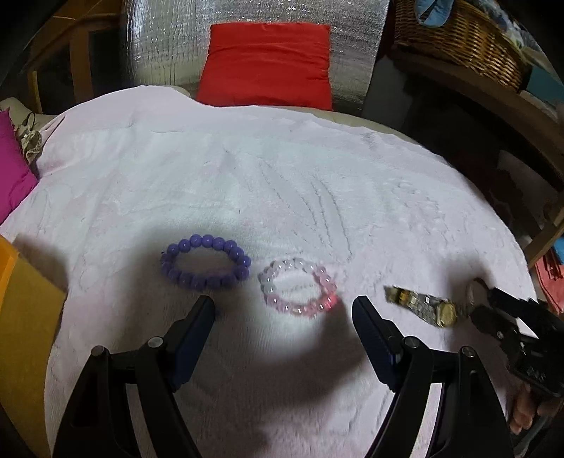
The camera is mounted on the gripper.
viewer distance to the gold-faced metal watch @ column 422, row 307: 14 centimetres
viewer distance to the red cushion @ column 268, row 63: 47 centimetres
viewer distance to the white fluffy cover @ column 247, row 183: 20 centimetres
